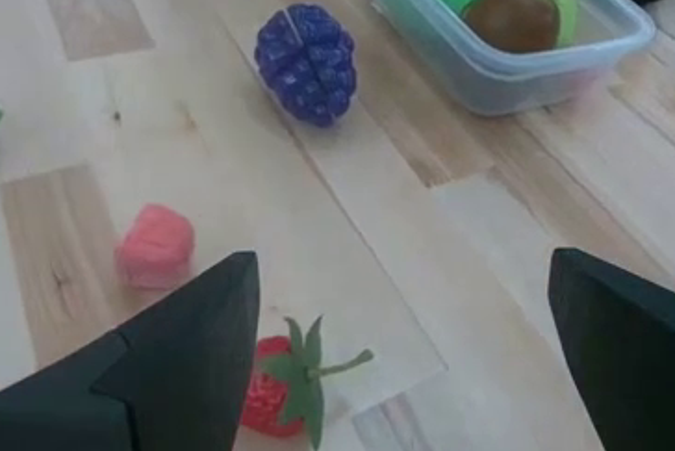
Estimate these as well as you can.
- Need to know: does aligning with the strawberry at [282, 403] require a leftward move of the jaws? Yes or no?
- yes
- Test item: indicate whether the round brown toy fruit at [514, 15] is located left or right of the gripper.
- right
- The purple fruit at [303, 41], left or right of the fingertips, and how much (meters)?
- 0.033 m to the left
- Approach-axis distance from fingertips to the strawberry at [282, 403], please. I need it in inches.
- 2.0 in
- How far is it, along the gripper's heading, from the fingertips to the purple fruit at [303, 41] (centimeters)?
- 19.7 cm
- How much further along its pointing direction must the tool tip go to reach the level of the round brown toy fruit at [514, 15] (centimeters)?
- 21.2 cm
